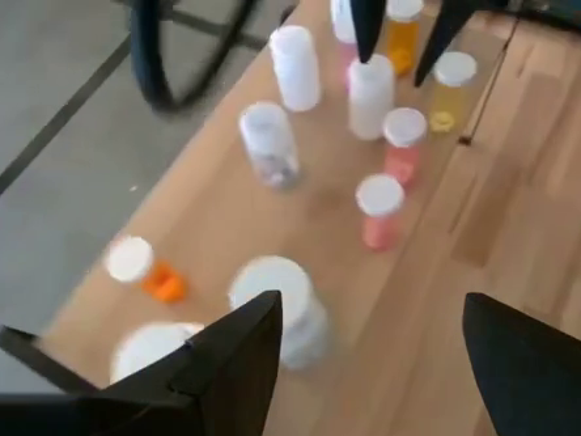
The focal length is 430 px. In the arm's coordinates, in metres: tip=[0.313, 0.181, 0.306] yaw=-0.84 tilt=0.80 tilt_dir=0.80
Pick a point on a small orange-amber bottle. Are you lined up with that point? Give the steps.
Small orange-amber bottle: at (135, 267)
Where the gripper would land if lowered straight down: (380, 408)
Offset right in the picture ≈ -0.136 m
Offset up in the picture ≈ 0.058 m
Picture right, in the arm's axes = (cos(yaw), sin(yaw)) = (cos(-0.84), sin(-0.84)) = (0.667, -0.745)
Picture up, in the arm's axes = (-sin(yaw), cos(yaw)) = (0.745, 0.667)
Move = offset right * picture right + offset up * picture up = -0.136 * (0.667, -0.745) + 0.058 * (0.745, 0.667) = (-0.048, 0.140) m
Target = tip + move = (0.313, 0.181) + (-0.048, 0.140) = (0.265, 0.321) m
Length of the move = sqrt((-0.048)^2 + 0.140^2) = 0.148 m
Lined up (within 0.02 m)? 0.148 >= 0.02, so no
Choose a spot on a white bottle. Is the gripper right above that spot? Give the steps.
White bottle: at (292, 41)
Where the gripper would land if lowered straight down: (380, 408)
Offset right in the picture ≈ -0.055 m
Offset up in the picture ≈ 0.234 m
Picture right, in the arm's axes = (cos(yaw), sin(yaw)) = (cos(-0.84), sin(-0.84)) = (0.667, -0.745)
Picture up, in the arm's axes = (-sin(yaw), cos(yaw)) = (0.745, 0.667)
Move = offset right * picture right + offset up * picture up = -0.055 * (0.667, -0.745) + 0.234 * (0.745, 0.667) = (0.138, 0.197) m
Target = tip + move = (0.313, 0.181) + (0.138, 0.197) = (0.451, 0.378) m
Length of the move = sqrt(0.138^2 + 0.197^2) = 0.241 m
Lined up (within 0.02 m)? 0.241 >= 0.02, so no
